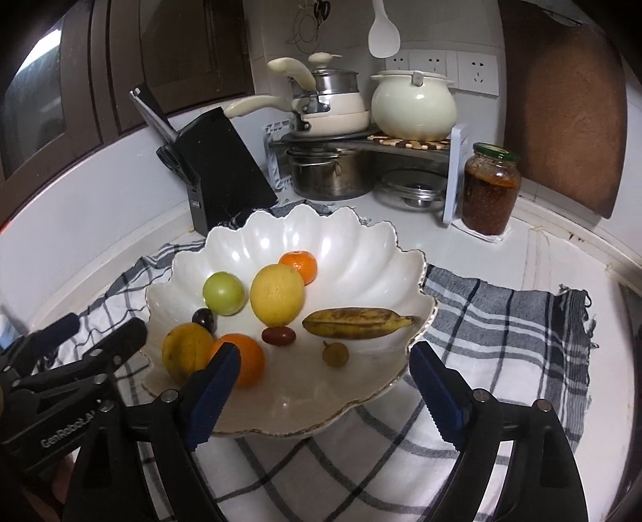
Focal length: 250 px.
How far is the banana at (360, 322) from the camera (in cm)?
21.1
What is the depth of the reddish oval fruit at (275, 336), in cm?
24.3
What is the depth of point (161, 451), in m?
0.044
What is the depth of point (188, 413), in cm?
6.2
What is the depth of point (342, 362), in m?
0.199
